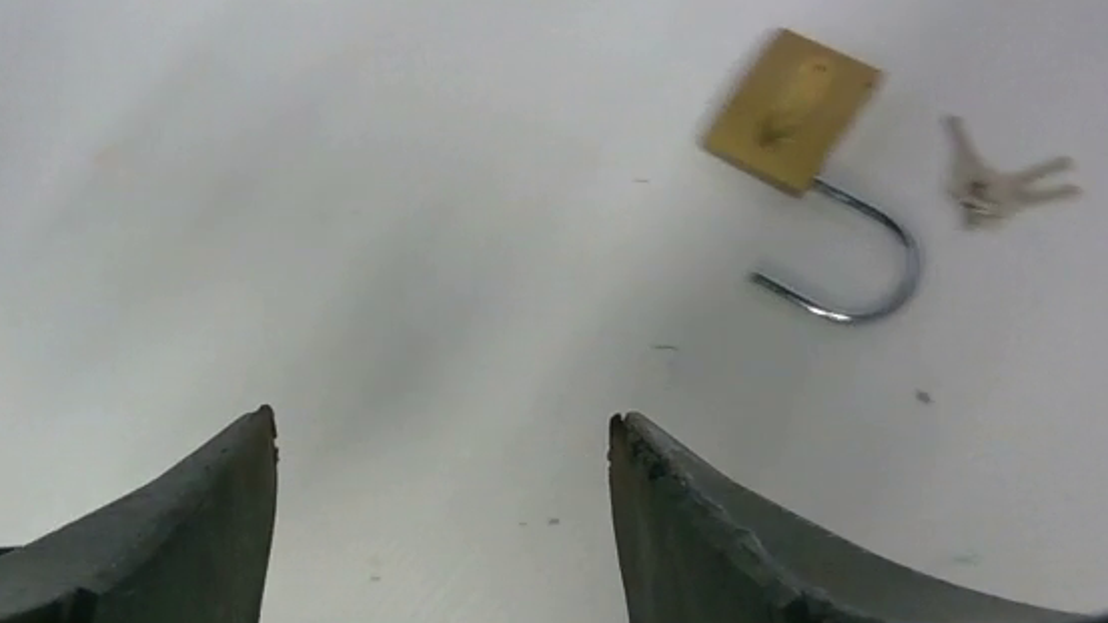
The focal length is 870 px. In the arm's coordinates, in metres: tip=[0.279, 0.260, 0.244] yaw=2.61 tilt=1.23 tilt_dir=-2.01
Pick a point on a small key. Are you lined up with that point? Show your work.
Small key: pixel (994, 193)
Going straight down, the gripper lands at: (586, 544)
Offset right in the image: about 0.179 m
Offset up in the image: about 0.140 m
Image right, in the arm's axes = (cos(yaw), sin(yaw)) = (cos(2.61), sin(2.61)) = (-0.862, 0.507)
Image up, in the arm's axes = (-sin(yaw), cos(yaw)) = (-0.507, -0.862)
Move = offset right * image right + offset up * image up = 0.179 * (-0.862, 0.507) + 0.140 * (-0.507, -0.862) = (-0.225, -0.030) m
Goal = tip + move = (0.279, 0.260) + (-0.225, -0.030) = (0.054, 0.230) m
Distance to move = sqrt((-0.225)^2 + (-0.030)^2) = 0.227 m
Lined up (within 0.02 m)? 0.227 >= 0.02, so no
